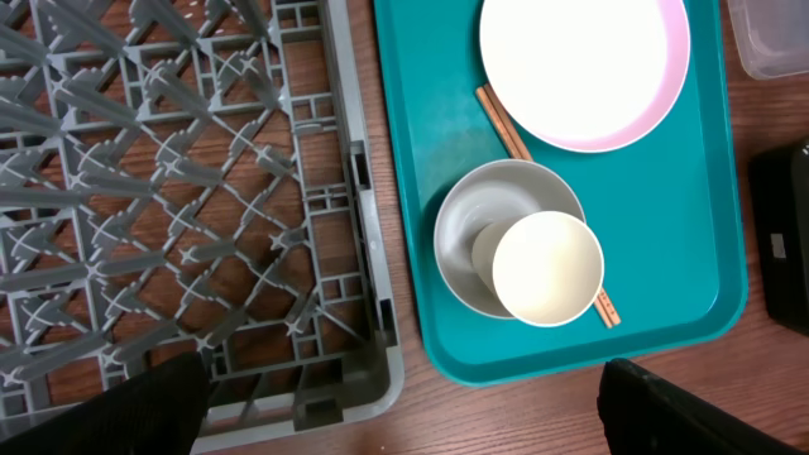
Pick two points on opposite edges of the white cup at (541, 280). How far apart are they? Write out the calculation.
Actual size: about 7.5 cm
Endpoints: (528, 216), (552, 326)
Size in pixels = sqrt((552 - 528)^2 + (326 - 216)^2) = 113 px
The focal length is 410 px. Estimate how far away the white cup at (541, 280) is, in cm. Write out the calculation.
Distance = focal length * actual size / size in pixels = 410 * 7.5 / 113 = 27.2 cm
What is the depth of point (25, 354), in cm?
29.7
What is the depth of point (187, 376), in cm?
8.6
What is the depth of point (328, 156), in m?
0.330
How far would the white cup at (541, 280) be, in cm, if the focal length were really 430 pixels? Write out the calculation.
Distance = focal length * actual size / size in pixels = 430 * 7.5 / 113 = 28.5 cm
